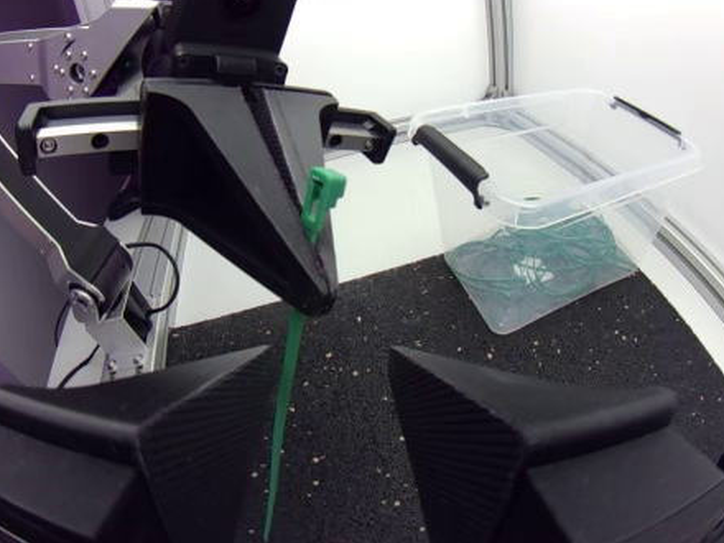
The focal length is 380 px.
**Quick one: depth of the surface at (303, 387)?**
Approx. 35.0 centimeters

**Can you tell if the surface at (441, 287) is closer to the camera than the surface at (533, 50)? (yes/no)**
Yes

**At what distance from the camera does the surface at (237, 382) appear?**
Approx. 8.8 centimeters

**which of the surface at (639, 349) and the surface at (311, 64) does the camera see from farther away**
The surface at (311, 64)

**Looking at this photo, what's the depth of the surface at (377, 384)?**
Approx. 34.3 centimeters

